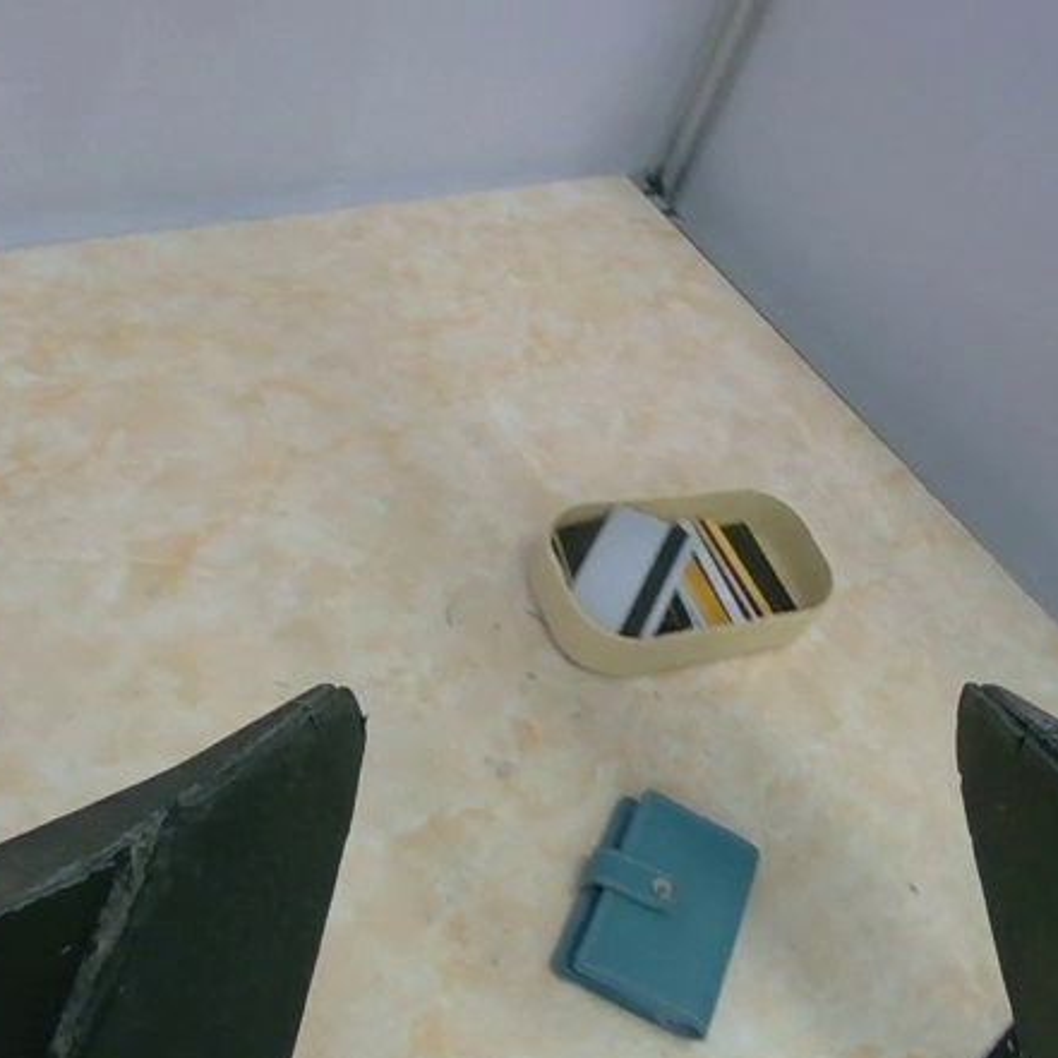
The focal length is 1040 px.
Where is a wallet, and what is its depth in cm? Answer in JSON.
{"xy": [648, 941], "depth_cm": 49.4}
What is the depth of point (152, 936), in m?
0.088
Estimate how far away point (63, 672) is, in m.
0.481
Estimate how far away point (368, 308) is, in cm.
71.1
